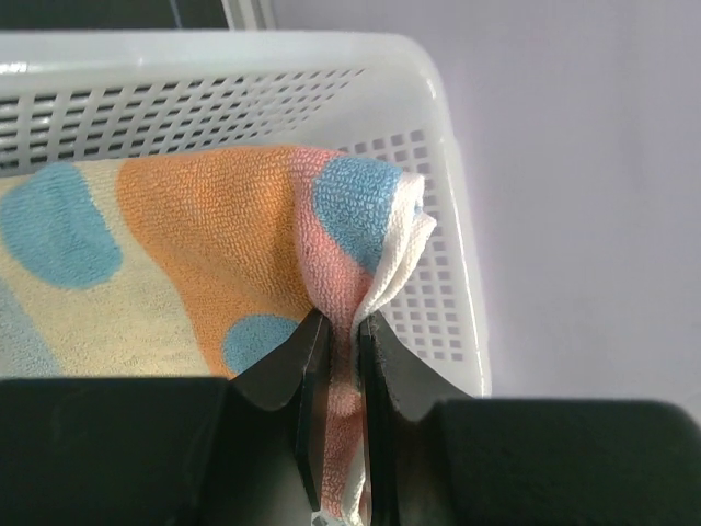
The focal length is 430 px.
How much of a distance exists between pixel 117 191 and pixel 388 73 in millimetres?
162

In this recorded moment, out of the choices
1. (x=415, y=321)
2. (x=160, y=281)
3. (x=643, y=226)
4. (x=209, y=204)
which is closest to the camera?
(x=209, y=204)

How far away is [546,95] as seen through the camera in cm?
22.0

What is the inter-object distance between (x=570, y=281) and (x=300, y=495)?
0.734 ft

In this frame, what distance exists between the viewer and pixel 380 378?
83 mm

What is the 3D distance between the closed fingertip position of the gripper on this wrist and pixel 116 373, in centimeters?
8.8

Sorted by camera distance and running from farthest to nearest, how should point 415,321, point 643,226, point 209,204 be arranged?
point 415,321 → point 643,226 → point 209,204

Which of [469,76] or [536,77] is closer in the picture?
[536,77]

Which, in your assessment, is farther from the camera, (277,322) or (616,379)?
(616,379)

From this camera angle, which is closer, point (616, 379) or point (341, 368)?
point (341, 368)

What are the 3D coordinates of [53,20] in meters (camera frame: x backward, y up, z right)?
(-0.210, 0.120, -0.148)

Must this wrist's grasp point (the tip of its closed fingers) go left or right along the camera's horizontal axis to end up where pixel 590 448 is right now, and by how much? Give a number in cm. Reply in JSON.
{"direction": "right", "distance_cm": 2.0}

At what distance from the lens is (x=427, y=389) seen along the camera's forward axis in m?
0.077

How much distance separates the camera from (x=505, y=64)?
0.228 metres

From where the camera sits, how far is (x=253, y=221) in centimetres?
12.5

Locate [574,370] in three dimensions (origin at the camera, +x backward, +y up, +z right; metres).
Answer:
(-0.268, -0.068, 0.140)

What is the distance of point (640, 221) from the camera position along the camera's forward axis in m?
0.212

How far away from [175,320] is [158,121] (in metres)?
0.092

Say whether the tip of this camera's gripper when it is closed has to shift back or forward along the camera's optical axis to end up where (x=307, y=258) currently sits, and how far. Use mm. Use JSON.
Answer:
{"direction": "back", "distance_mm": 25}

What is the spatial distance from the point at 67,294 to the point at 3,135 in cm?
5.9

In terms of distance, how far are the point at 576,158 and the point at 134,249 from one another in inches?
8.32

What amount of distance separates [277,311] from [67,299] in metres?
0.078

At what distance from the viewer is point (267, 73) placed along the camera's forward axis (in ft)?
0.603

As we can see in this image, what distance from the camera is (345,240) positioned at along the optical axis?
0.402 ft

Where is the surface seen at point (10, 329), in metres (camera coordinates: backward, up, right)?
(-0.151, -0.024, -0.122)

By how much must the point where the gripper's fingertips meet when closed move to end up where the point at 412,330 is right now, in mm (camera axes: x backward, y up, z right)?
(-171, -33, 48)

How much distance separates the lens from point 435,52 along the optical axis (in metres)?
0.254
